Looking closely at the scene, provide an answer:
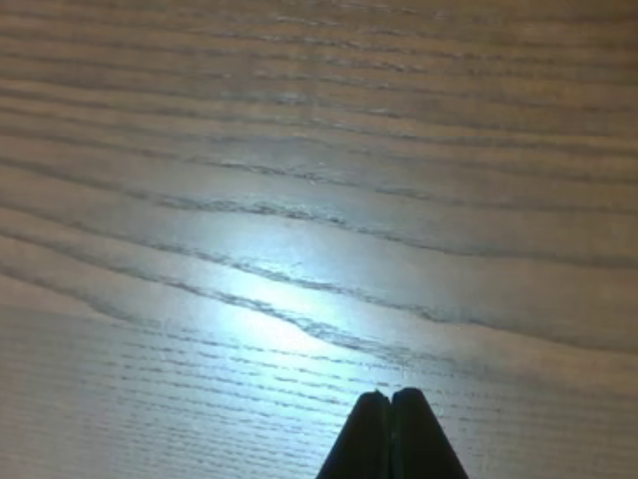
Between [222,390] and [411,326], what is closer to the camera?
[411,326]

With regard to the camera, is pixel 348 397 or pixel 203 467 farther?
pixel 203 467

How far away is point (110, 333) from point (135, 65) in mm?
105

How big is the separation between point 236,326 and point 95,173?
0.244 ft

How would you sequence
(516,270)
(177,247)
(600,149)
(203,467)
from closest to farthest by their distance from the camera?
(600,149) → (516,270) → (177,247) → (203,467)

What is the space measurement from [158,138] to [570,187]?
137 millimetres

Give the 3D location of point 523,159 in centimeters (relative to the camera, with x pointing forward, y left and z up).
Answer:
(16.7, -6.3, 2.4)

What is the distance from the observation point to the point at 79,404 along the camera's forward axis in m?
0.253

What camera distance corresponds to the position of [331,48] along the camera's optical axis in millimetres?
172

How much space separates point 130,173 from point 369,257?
0.089m

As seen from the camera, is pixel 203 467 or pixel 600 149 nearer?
pixel 600 149

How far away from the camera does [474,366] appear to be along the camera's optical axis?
19.6 centimetres

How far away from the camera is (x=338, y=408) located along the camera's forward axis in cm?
21.8

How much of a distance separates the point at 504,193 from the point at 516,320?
0.147 ft

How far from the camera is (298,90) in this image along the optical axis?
179 mm

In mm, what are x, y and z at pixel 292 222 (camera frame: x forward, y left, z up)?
(196, 8, 6)

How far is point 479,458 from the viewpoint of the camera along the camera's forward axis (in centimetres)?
20.9

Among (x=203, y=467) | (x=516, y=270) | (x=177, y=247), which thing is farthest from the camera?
(x=203, y=467)

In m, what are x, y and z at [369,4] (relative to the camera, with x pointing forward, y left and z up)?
(0.165, -0.015, 0.069)

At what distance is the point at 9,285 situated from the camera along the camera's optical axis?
240mm

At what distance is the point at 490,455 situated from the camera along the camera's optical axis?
0.207 metres

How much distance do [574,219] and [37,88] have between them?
0.185 meters

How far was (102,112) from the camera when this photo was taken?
0.662 feet
